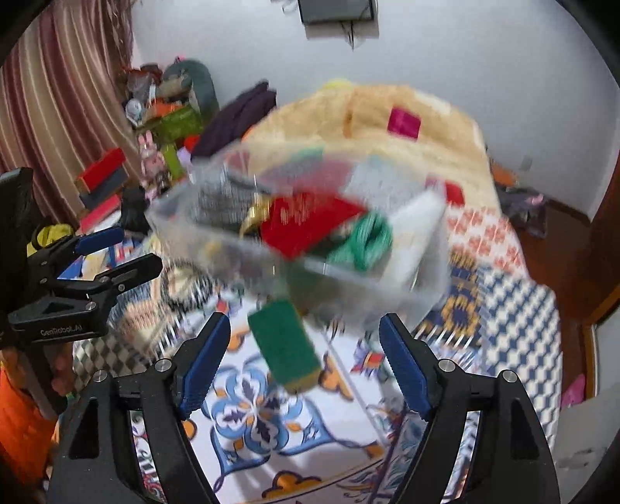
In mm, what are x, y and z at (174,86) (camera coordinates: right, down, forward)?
(-919, -1224, 1206)

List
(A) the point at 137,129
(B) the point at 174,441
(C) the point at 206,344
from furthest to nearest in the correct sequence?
(A) the point at 137,129, (C) the point at 206,344, (B) the point at 174,441

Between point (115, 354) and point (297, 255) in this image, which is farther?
point (115, 354)

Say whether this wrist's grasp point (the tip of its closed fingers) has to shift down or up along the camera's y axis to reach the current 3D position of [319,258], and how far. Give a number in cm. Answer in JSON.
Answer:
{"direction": "up", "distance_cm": 3.6}

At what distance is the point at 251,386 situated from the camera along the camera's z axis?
0.165 meters

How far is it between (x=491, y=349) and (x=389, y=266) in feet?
0.447

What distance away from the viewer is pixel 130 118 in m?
1.246

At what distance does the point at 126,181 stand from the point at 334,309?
4.196 ft

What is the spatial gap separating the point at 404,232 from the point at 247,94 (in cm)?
94.5

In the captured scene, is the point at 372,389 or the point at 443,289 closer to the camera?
the point at 443,289

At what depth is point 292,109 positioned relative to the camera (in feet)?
2.157

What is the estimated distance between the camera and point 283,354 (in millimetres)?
154

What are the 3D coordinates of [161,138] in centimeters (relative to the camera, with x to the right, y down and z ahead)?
(-96.7, -80.3, 127.7)

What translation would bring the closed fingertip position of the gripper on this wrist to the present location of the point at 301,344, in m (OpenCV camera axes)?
(-0.002, 0.023, 0.029)

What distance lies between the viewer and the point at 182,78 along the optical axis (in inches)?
46.35

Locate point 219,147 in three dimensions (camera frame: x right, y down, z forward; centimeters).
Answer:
(-29.1, -38.0, 73.5)

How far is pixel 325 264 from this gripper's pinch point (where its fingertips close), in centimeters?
3.7

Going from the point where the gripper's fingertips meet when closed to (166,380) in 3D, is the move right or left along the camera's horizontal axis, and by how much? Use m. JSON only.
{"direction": "left", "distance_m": 0.047}

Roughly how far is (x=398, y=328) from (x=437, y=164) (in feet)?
1.700

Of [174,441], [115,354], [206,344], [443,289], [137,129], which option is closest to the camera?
[174,441]

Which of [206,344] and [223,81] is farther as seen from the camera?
[223,81]

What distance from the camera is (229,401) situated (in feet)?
0.513

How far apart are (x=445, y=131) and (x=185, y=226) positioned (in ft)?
2.149

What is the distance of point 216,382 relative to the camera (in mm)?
167

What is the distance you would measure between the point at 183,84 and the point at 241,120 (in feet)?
3.535

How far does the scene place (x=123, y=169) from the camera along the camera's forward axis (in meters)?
0.907

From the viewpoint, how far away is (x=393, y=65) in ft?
3.095
